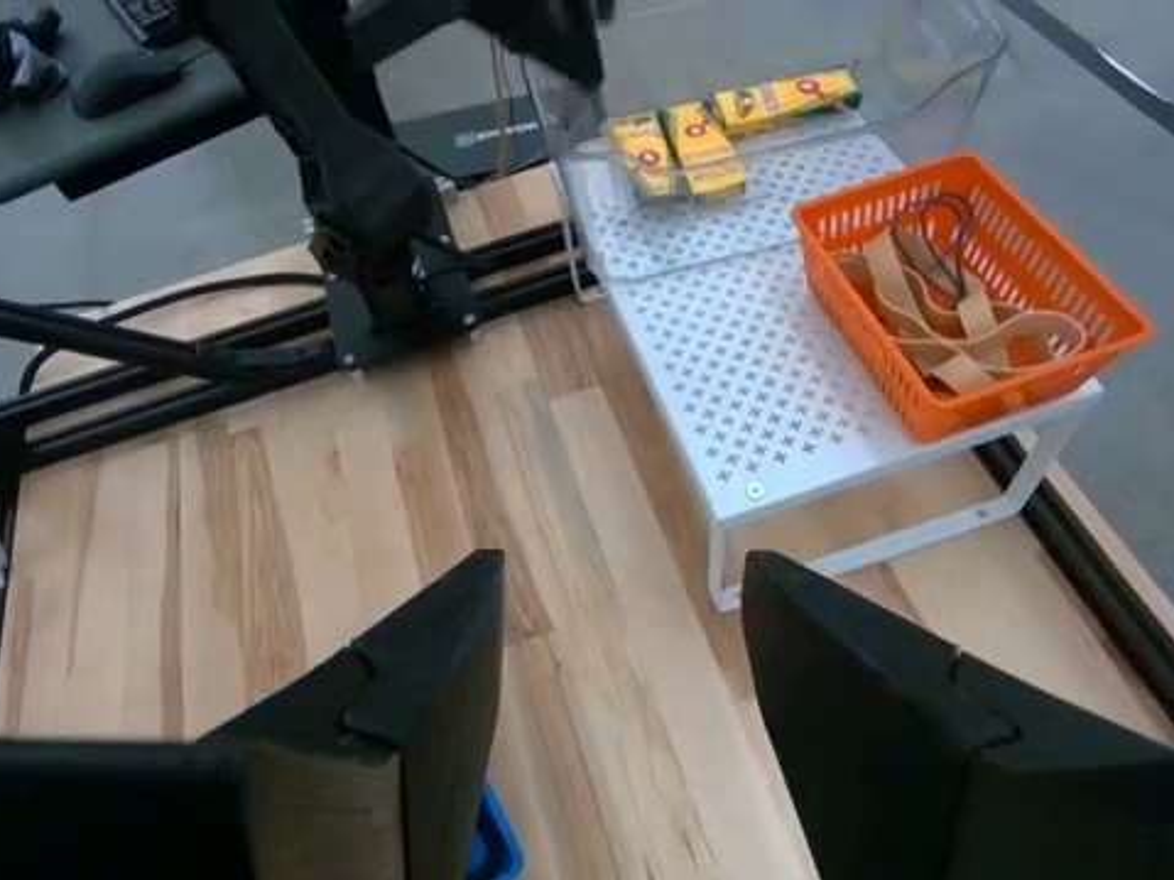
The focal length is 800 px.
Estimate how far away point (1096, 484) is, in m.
1.460
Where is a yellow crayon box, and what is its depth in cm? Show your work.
Position in the image: (763, 106)
Opposite edges: (719, 116), (856, 88)
Apparent span = sqrt((856 - 719)**2 + (116 - 88)**2) = 140 px
True span ~ 10.1 cm
Distance from the camera = focal length * true span / apparent span = 800 * 10.1 / 140 = 57.7 cm
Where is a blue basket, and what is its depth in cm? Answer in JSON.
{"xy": [496, 842], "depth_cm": 46.0}
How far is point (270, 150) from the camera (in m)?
2.334
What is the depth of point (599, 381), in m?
0.649
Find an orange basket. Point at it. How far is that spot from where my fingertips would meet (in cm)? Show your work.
Where the fingertips would meet: pixel (629, 583), depth ~ 10.9 cm
Orange basket: pixel (1035, 273), depth ~ 42.3 cm
Forward = object depth - fingertip depth = 42.3 - 10.9 = 31.4 cm
Right of the fingertips ~ 24.8 cm
Down from the fingertips ~ -11.2 cm
Distance = sqrt(forward**2 + right**2 + down**2) = sqrt(31.4**2 + 24.8**2 + (-11.2)**2) = 41.6 cm
